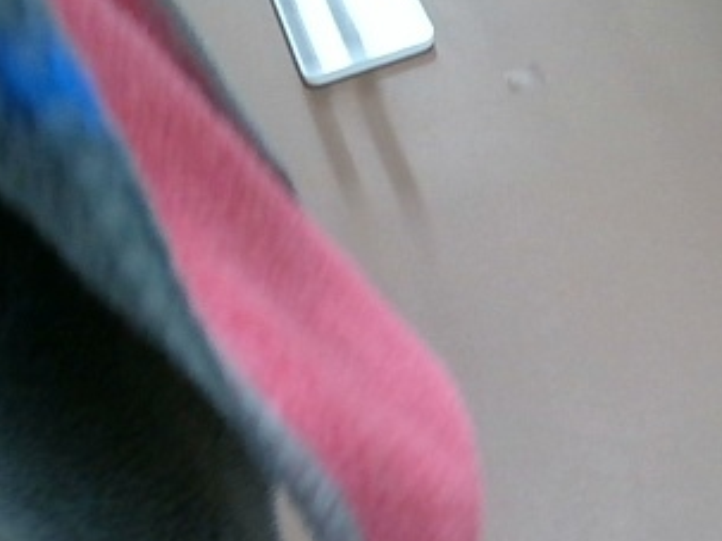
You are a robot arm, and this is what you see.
Comparing the point at <711, 465> and the point at <596, 227>, the smaller distance from the camera belongs to the point at <711, 465>.
In camera coordinates, the point at <394, 525> has a depth of 14.2 cm.
The distance separating the point at <48, 36> and the point at <351, 527> is roughly 7.8 cm.
In camera coordinates, the point at <484, 1> has a depth of 74.5 cm.
The range from the camera to the point at <48, 36> is 11.2 cm.
The 3D distance between the point at <394, 525> and the point at <711, 465> comes to 39.4 cm.
The point at <351, 527> has a depth from the camera of 13.7 cm.
